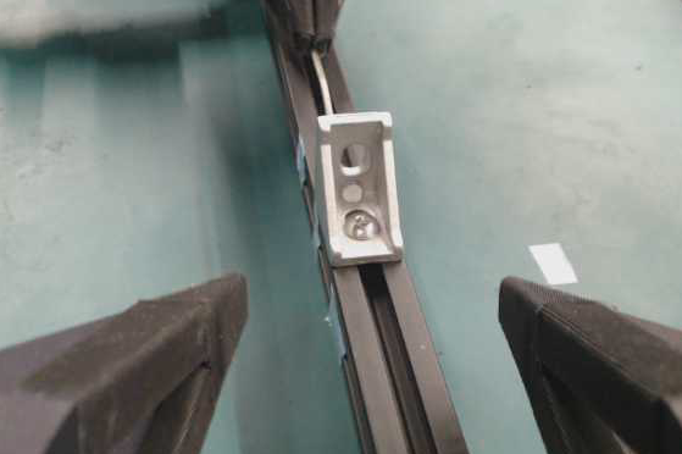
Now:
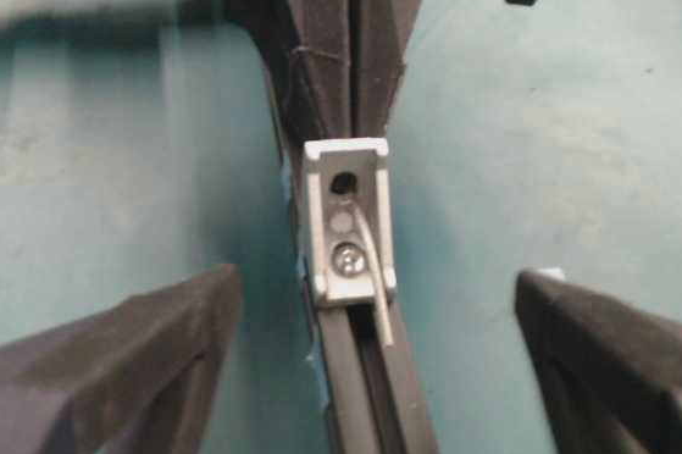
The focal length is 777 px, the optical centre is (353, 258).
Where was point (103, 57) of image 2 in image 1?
[126, 69]
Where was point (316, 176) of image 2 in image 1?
[327, 147]
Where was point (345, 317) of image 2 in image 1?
[358, 276]
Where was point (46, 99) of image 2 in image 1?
[76, 106]
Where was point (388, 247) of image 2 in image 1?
[395, 210]
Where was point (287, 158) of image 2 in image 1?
[300, 140]
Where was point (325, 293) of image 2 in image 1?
[339, 253]
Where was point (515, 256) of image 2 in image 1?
[515, 235]
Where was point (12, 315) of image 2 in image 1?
[51, 294]
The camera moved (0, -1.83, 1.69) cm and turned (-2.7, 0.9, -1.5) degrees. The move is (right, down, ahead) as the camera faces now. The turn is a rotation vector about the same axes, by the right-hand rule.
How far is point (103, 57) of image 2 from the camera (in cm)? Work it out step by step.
In image 1: (126, 69)
Lens distortion: small
Corrected for the turn = (126, 69) rotated by (2.7, -0.9, 1.5) degrees = (115, 23)
Disparity in y = 23 - 57 = -34 px
Pixels from centre = 23 - 258 = -235 px
Depth = (focal length · move down - pixels from centre · move ahead) / disparity = (777 · (-1.83) - (-235) · 1.69) / (-34) = (-1421.91 - (-397.15)) / (-34) = -1024.76 / (-34) = 30.1 cm
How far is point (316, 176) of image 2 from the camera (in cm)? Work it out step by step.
In image 1: (327, 147)
Lens distortion: small
Corrected for the turn = (327, 147) rotated by (2.7, -0.9, 1.5) degrees = (318, 108)
Disparity in y = 108 - 176 = -68 px
Pixels from centre = 108 - 258 = -150 px
Depth = (focal length · move down - pixels from centre · move ahead) / disparity = (777 · (-1.83) - (-150) · 1.69) / (-68) = (-1421.91 - (-253.5)) / (-68) = -1168.41 / (-68) = 17.2 cm
